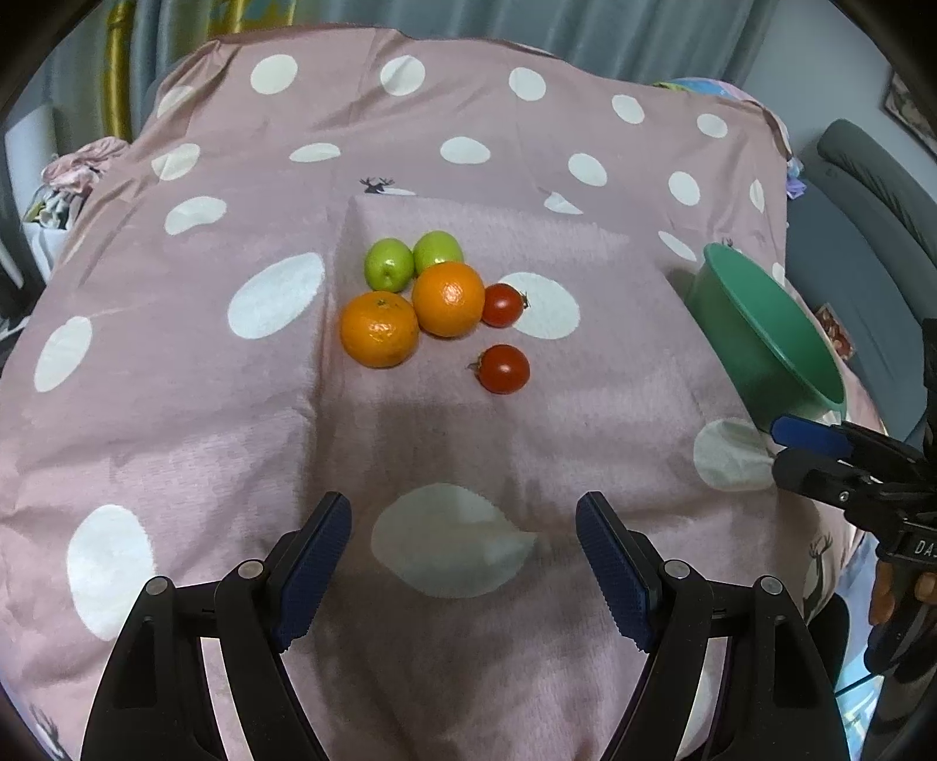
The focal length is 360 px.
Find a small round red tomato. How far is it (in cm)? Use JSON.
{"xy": [505, 305], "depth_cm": 22.6}
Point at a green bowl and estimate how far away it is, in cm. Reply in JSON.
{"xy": [772, 352], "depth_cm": 18.6}
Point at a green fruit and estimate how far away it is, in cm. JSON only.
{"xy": [388, 263], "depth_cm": 21.7}
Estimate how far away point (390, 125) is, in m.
0.395
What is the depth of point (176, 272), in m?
0.201
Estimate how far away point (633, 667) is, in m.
0.120
